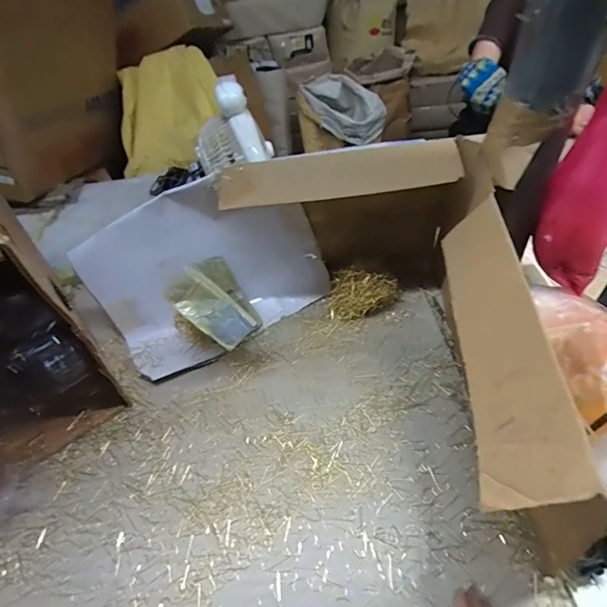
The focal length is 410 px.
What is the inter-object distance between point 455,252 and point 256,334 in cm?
36.4

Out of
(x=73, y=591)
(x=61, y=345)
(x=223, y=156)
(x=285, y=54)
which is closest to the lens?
(x=73, y=591)

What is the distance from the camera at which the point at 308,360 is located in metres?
0.69

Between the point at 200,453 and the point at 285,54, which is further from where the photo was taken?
the point at 285,54

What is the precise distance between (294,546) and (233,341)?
28.2cm

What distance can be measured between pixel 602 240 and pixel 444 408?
0.31m

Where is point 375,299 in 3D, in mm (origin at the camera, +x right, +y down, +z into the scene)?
(127, -7, 724)

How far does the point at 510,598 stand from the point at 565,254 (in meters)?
0.42

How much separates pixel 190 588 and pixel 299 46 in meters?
1.98

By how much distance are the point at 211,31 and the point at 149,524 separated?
157.8 centimetres

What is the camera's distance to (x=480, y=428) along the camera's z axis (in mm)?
378

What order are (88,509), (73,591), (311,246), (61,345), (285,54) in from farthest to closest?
(285,54) > (311,246) > (61,345) > (88,509) > (73,591)

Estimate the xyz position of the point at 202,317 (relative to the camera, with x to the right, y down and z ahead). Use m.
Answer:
(-0.150, 0.020, 0.612)

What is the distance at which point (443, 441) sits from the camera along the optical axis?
0.57 m

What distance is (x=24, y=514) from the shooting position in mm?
551

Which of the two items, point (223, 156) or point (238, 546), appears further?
point (223, 156)

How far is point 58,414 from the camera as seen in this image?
2.101 ft

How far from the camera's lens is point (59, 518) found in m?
0.54

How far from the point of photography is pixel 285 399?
63.3 centimetres

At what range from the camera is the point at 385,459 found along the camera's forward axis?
21.93 inches

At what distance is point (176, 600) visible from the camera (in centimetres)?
46.6

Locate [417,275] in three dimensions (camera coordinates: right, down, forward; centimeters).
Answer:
(21.9, -5.4, 79.7)

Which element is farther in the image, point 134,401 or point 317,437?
point 134,401
